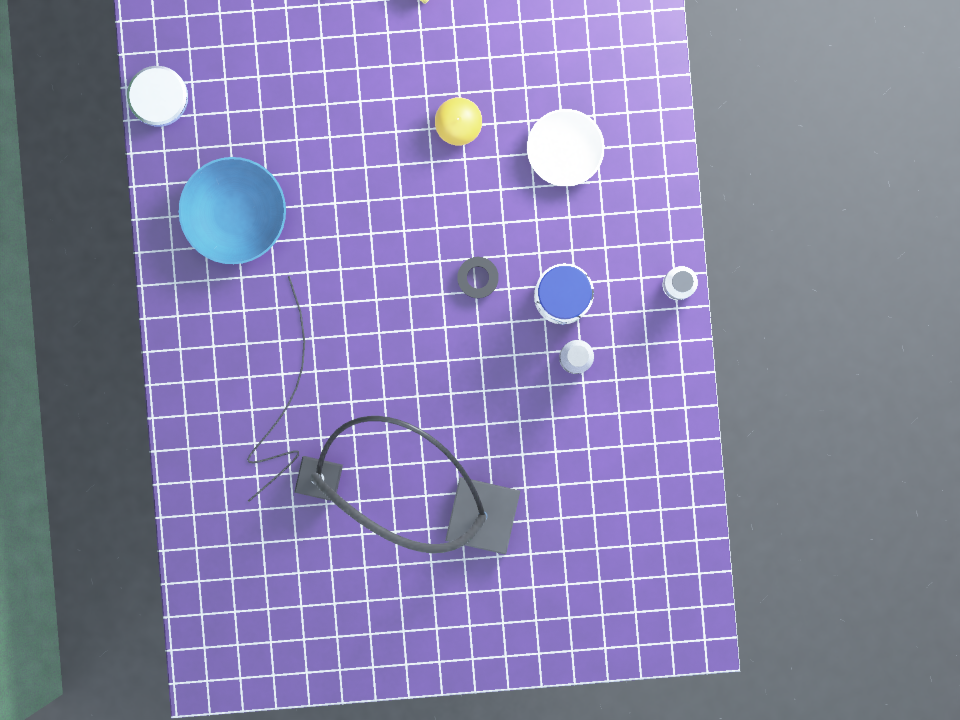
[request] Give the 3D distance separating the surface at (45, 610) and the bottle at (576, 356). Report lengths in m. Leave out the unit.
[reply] 1.20
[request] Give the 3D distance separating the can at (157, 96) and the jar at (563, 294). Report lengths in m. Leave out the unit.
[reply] 0.65
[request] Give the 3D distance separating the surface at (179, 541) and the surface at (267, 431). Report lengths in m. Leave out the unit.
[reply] 0.20
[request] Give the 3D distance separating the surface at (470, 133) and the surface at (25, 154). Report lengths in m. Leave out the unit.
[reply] 1.09
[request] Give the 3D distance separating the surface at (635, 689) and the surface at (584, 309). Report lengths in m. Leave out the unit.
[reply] 1.08
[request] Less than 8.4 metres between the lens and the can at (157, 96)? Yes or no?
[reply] Yes
